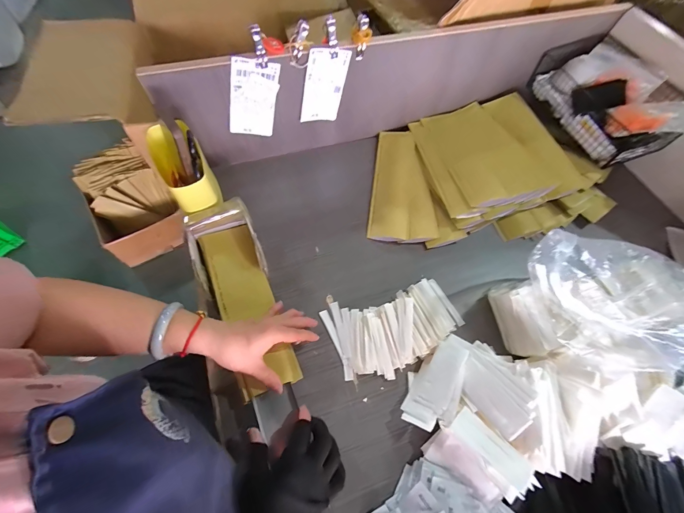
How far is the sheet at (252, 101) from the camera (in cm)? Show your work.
Endpoints: (255, 58), (251, 134)
Physical size ≈ 13.2 cm
Apparent size = √((255 − 251)² + (134 − 58)²) = 76 px
Focal length ≈ 290 px
Depth = focal length × physical size ÷ apparent size = 290 × 13.2 ÷ 76 = 50.4 cm
